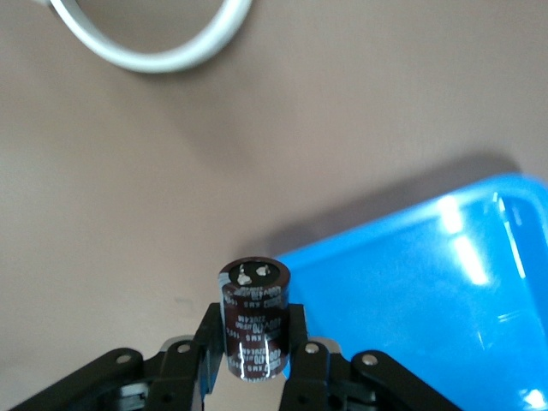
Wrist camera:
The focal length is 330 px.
> 28cm — is the electrolytic capacitor at (253, 318) closer than that to the camera?
a. No
b. Yes
b. Yes
> Who's closer to the camera, the spot at (372, 386) or the spot at (189, 131)?
a. the spot at (189, 131)
b. the spot at (372, 386)
b. the spot at (372, 386)
> From the camera's point of view, is the spot at (360, 94) or the spot at (516, 357) farther away?
a. the spot at (516, 357)
b. the spot at (360, 94)
a. the spot at (516, 357)
> What distance separates the spot at (201, 347) from the camera?
a. 12.1cm
b. 8.0cm
a. 12.1cm
> what's the real distance the spot at (459, 347) to the electrolytic capacitor at (253, 318)
a. 15.3cm
b. 28.1cm
b. 28.1cm
> Please verify whether the lens is less than 10cm from the spot at (168, 211).
a. No
b. Yes
a. No
> How far does the spot at (459, 347) lie from the point of view of this shot?
a. 129.8cm
b. 51.1cm
c. 81.5cm
d. 32.1cm
d. 32.1cm
